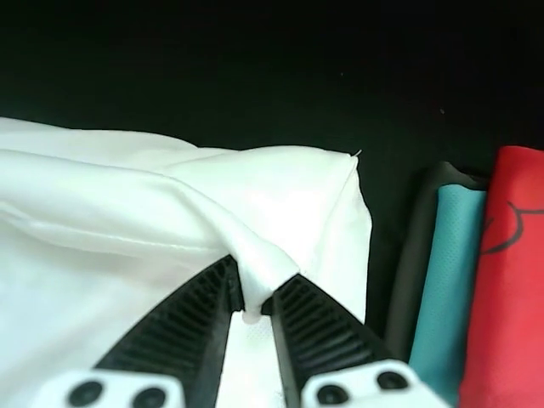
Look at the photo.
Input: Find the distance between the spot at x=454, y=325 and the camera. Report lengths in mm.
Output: Its depth is about 164 mm.
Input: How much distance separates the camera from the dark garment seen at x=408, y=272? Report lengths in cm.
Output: It's roughly 18.4 cm from the lens.
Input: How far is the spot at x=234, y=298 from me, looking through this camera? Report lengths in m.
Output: Estimated at 0.117 m.
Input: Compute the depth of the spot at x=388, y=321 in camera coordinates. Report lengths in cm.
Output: Close to 18.6 cm.
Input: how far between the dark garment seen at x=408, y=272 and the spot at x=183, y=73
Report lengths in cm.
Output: ~15.2 cm
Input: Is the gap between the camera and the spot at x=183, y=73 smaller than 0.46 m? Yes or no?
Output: Yes.
